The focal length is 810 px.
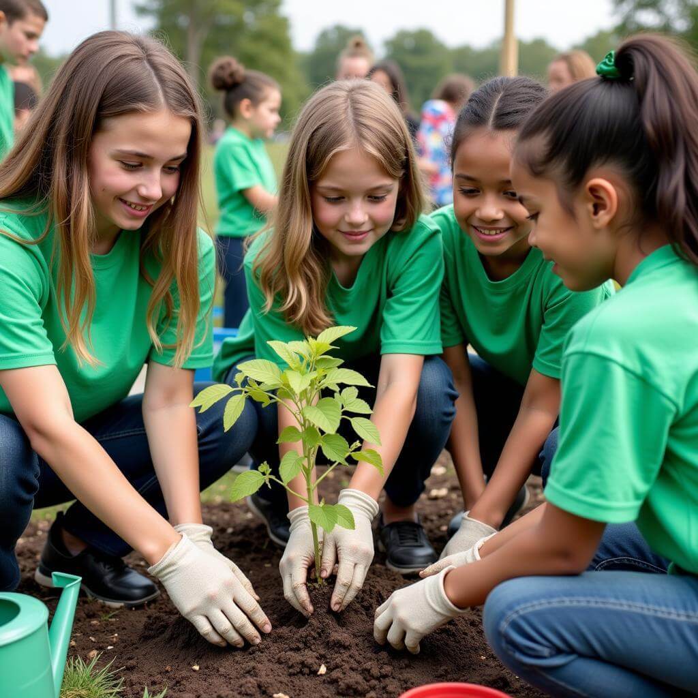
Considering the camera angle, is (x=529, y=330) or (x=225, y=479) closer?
(x=529, y=330)

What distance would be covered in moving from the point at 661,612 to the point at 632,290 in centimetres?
56

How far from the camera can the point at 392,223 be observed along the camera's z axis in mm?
2447

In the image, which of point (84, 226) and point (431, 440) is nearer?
point (84, 226)

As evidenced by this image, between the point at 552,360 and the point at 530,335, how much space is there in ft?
0.70

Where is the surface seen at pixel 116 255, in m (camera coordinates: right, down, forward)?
(-0.63, -0.25, 2.22)

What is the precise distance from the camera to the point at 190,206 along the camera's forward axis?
2.16 metres

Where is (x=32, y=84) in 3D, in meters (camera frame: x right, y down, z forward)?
(-2.15, -1.79, 5.51)

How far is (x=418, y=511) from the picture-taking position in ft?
9.88

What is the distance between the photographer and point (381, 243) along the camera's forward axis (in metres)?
2.49

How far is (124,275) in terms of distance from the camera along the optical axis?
226cm

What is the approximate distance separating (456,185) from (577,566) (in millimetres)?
1180

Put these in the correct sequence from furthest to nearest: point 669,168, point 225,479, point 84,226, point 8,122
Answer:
point 8,122 > point 225,479 > point 84,226 > point 669,168

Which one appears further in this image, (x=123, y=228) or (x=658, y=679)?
(x=123, y=228)

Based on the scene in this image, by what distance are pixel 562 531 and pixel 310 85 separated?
1.81 metres

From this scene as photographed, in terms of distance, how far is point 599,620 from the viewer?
4.66 ft

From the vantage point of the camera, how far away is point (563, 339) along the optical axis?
2.24 metres

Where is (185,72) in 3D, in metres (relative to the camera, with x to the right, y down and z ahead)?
(-0.43, -0.73, 2.15)

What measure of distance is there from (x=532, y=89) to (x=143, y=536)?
1.56m

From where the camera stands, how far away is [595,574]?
4.87 ft

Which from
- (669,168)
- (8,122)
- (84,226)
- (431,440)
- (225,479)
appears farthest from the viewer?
(8,122)

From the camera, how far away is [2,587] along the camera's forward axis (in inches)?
83.0

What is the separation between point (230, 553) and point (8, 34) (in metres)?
3.46
